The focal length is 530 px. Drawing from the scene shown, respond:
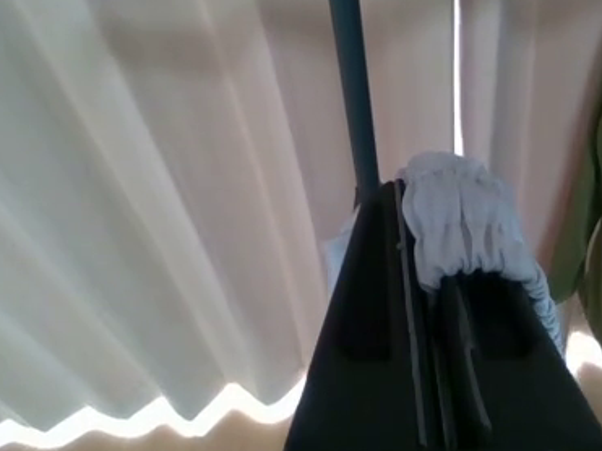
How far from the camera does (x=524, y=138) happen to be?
24.92 inches

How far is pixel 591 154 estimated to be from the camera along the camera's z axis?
2.119 feet

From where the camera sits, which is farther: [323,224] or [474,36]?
[323,224]

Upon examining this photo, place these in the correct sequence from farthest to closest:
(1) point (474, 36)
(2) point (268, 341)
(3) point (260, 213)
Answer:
(2) point (268, 341) > (3) point (260, 213) > (1) point (474, 36)

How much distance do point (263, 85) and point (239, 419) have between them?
2.841 ft

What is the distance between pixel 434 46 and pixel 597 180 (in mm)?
316

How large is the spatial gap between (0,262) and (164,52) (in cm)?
41.5

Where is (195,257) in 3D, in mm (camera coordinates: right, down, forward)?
(-147, 45, 787)

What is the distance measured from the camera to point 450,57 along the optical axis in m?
0.544

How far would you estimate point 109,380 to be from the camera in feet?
3.527

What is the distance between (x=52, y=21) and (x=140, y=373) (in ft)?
2.384

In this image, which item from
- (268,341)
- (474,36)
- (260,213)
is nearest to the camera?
(474,36)

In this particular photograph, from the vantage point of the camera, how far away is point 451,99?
580 mm

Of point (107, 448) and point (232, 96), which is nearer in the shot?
point (232, 96)

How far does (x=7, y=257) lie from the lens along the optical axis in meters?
0.770

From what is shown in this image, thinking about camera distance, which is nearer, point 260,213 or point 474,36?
point 474,36

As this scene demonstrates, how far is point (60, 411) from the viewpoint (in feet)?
3.765

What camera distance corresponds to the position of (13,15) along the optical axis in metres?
0.527

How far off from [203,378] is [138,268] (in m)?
0.400

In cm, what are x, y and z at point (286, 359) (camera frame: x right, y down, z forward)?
(-2.4, 26.2, 105.0)

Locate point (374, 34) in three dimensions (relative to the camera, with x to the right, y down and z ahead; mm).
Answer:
(76, -197, 535)

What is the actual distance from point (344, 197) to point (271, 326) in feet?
1.138

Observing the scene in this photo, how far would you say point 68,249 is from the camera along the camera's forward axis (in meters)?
0.760
